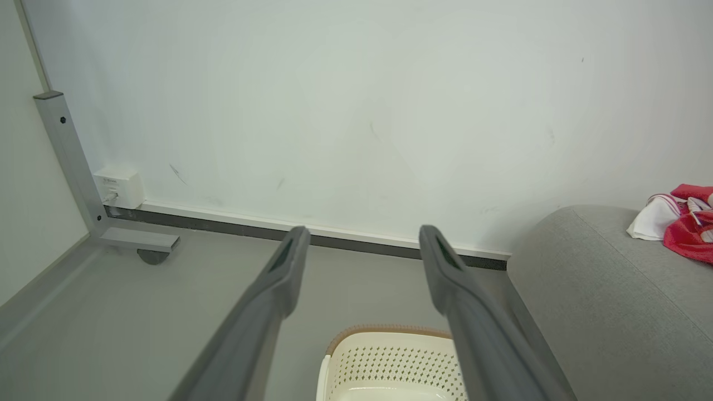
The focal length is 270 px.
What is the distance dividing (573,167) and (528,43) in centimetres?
34.4

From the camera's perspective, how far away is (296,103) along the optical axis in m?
0.609

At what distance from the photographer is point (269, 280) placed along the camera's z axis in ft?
0.264

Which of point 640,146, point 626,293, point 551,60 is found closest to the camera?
point 626,293

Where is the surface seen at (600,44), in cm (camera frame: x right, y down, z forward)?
(50.8, -34.8, 53.7)

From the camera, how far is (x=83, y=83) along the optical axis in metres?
0.581

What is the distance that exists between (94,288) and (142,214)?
0.234 meters

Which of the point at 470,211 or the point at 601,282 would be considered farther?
the point at 470,211

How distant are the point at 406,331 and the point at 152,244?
0.594 metres

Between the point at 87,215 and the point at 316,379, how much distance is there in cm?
60.6

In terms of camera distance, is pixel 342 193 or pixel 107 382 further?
pixel 342 193

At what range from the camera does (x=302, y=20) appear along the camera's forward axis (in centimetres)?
52.3

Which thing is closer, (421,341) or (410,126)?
(421,341)

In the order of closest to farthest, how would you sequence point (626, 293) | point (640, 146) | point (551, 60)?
point (626, 293) → point (551, 60) → point (640, 146)

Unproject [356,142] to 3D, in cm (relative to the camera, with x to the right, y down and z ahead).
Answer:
(0.2, -16.7, 65.8)

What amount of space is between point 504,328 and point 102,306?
0.778 m

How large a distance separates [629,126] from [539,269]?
422mm

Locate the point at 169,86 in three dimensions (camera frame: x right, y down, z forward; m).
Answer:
(-0.411, -0.277, 0.588)

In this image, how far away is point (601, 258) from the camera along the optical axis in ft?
1.576

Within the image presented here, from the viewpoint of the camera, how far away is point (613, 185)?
28.27 inches

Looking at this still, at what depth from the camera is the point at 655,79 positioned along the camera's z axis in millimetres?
569

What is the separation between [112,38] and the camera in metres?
0.534

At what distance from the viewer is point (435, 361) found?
1.649ft
